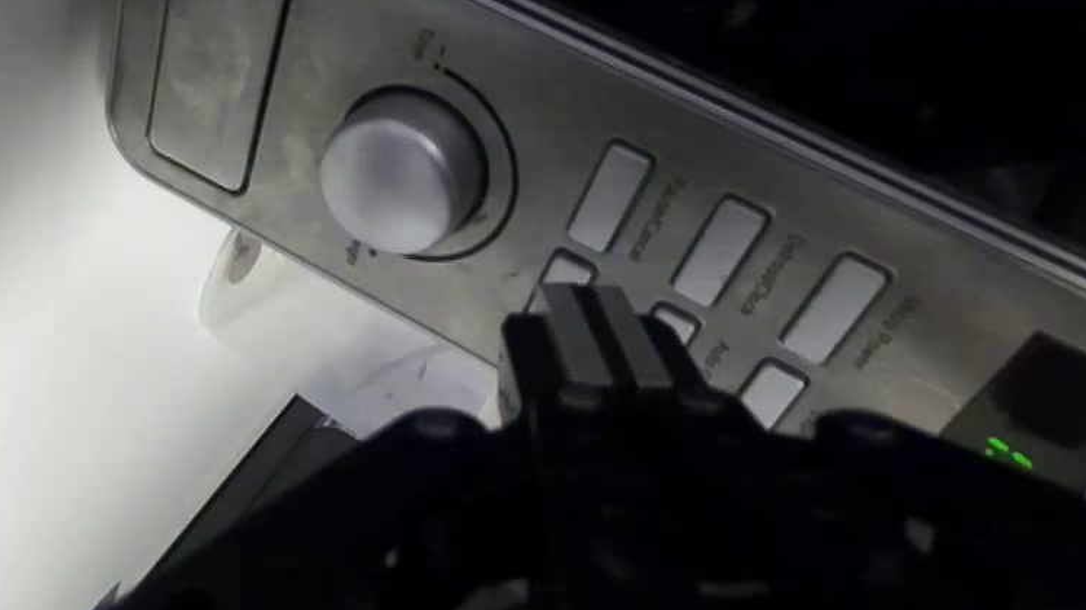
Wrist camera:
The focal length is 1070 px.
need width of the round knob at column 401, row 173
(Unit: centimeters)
3.0
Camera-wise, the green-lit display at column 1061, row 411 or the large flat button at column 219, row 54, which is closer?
green-lit display
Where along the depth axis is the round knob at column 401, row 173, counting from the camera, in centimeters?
20.7
